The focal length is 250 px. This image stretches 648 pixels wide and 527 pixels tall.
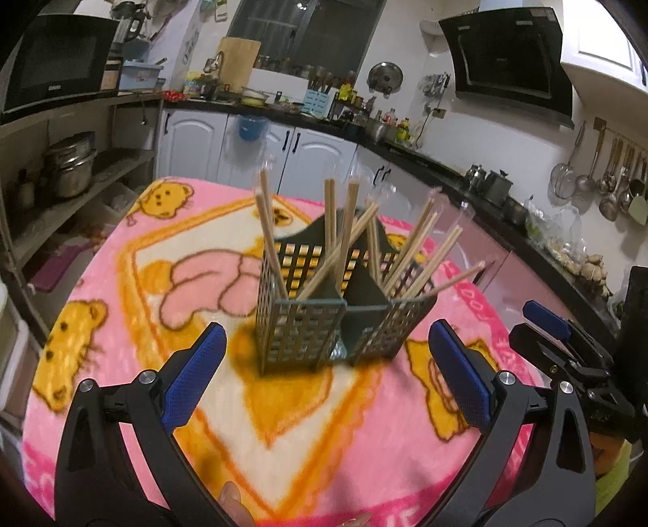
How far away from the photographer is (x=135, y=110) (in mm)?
970

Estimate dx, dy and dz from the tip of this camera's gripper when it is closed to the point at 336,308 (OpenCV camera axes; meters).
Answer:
(0.011, 0.008, 0.080)

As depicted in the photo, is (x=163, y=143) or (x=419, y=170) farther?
(x=163, y=143)

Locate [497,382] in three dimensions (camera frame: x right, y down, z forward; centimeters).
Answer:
(5.8, 4.2, 6.1)

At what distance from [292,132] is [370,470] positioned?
152.9 centimetres

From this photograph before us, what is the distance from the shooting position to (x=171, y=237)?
0.368m

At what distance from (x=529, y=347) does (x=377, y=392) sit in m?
0.192

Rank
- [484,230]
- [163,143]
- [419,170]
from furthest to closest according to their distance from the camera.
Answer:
[163,143] > [419,170] > [484,230]

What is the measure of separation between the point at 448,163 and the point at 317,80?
1196 mm

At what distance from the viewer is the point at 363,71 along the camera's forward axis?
1.622 meters

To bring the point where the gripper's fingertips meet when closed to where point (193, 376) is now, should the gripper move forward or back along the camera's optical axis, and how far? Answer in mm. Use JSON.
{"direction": "back", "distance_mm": 55}

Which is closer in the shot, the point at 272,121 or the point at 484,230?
the point at 484,230

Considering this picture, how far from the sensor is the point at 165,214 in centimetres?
41.5

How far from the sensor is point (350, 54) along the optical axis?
156.2 cm

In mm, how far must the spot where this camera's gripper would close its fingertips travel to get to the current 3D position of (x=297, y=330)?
92

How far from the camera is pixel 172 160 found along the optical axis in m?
1.258

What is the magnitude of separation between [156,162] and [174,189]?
1.086 m

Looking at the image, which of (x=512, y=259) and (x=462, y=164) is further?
(x=462, y=164)

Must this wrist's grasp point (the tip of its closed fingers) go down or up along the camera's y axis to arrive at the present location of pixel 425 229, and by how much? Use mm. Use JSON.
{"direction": "up", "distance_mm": 69}

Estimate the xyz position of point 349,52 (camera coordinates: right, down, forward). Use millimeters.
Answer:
(218, -1720, 1552)

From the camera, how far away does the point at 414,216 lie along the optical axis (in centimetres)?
92.4

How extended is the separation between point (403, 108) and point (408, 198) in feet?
4.562

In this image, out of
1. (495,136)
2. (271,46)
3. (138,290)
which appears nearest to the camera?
(138,290)

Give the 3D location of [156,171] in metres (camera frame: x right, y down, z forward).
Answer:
(-1.059, -0.552, 1.260)

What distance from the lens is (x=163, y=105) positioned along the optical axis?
1.023 meters

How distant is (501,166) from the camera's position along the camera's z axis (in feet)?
3.371
